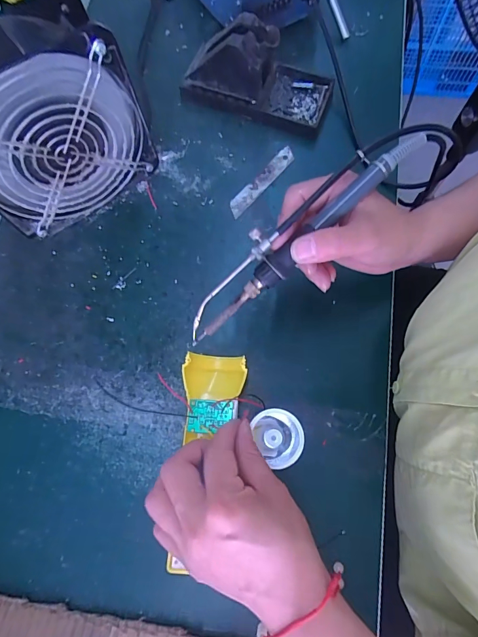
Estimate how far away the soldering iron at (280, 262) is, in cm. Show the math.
Edges: (194, 318), (455, 133)
Real size parallel to the image plane ≈ 22.6 cm
Size in the image = √((455 − 194)² + (318 − 133)²) = 320 px
Focal length ≈ 370 px
Distance from the camera = focal length × real size / size in the image = 370 × 22.6 / 320 = 26.1 cm
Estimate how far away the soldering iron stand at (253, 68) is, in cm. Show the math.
Edges: (199, 49), (332, 93)
Real size parallel to the image plane ≈ 14.9 cm
Size in the image = √((332 − 199)² + (93 − 49)²) = 140 px
Distance from the camera = focal length × real size / size in the image = 370 × 14.9 / 140 = 39.4 cm
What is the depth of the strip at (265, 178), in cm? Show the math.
Edges: (291, 151), (231, 212)
Real size parallel to the image plane ≈ 9.1 cm
Size in the image = √((291 − 231)² + (212 − 151)²) = 86 px
Distance from the camera = focal length × real size / size in the image = 370 × 9.1 / 86 = 39.2 cm
